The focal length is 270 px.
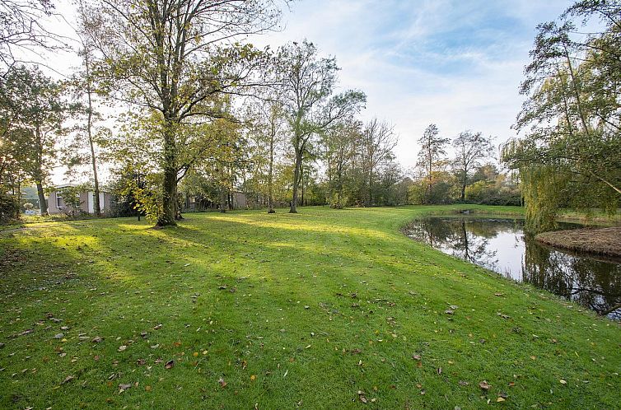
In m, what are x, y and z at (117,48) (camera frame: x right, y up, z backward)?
(-9.20, 7.43, -12.75)

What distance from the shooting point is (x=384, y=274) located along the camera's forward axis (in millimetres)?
7473

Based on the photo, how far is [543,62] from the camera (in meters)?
14.4

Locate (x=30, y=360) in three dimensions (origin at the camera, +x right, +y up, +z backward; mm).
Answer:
(-3596, -1997, -3443)

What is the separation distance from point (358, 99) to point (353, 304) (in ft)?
98.5

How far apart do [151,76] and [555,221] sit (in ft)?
79.8

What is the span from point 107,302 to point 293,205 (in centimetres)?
2615

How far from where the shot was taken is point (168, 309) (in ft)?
16.2

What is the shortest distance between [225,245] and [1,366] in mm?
7292

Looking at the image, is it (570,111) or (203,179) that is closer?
(570,111)

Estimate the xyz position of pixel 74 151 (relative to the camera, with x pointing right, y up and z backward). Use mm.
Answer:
(-21057, 4814, -23891)

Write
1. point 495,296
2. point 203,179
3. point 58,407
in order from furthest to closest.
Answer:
point 203,179 → point 495,296 → point 58,407

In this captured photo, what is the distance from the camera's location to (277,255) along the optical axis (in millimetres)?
9180

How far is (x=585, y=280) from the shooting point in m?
9.36

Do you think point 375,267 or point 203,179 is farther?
point 203,179

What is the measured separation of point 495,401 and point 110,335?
207 inches

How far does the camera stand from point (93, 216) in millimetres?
23703

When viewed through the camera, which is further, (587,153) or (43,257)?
(587,153)

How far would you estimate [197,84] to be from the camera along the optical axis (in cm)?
1170

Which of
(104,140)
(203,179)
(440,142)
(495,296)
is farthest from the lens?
(440,142)

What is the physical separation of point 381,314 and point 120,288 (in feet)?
18.3

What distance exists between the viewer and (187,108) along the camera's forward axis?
13.6 meters

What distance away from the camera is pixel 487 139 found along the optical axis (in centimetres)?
5566
